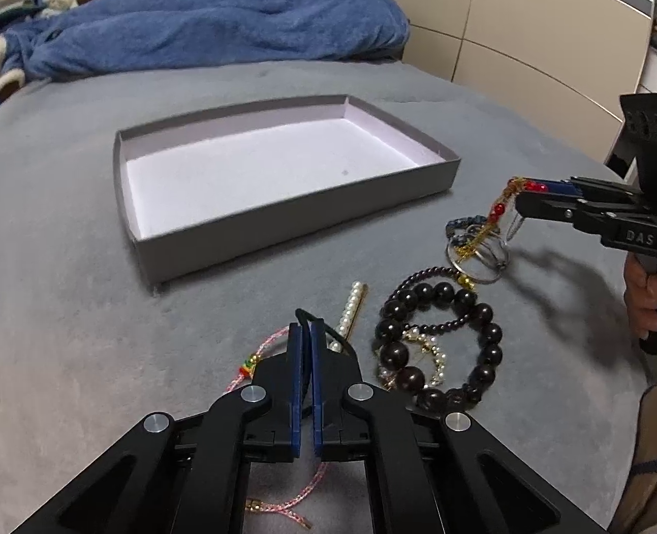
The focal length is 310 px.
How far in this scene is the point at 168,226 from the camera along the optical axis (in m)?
0.202

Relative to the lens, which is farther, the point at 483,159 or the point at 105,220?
the point at 483,159

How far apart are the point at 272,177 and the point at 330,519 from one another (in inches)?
9.91

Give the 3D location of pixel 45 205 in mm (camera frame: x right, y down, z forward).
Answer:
(-261, -55, 197)

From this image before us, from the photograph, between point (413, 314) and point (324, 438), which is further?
point (413, 314)

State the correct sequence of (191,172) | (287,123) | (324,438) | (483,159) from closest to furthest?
(324,438), (191,172), (287,123), (483,159)

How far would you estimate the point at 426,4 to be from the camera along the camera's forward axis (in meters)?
1.233

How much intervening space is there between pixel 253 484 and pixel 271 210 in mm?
144

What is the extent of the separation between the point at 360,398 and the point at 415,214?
0.211m

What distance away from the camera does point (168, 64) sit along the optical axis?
65.7cm

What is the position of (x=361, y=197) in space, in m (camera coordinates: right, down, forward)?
(0.024, -0.050, 0.220)

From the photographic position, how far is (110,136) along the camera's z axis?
11.83 inches

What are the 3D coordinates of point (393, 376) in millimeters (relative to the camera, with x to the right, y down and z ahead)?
(33, 55, 148)

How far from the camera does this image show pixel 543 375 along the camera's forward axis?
15.7cm

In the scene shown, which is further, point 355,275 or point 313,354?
point 355,275

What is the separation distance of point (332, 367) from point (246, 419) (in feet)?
0.103

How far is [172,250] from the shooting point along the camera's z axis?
155 mm

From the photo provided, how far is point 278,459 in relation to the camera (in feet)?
0.218

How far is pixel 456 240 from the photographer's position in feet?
0.793

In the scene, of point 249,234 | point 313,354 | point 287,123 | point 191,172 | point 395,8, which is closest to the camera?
point 313,354

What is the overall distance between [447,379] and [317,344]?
0.093 m

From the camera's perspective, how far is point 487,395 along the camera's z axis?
14.7cm

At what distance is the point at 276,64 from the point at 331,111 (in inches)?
18.07
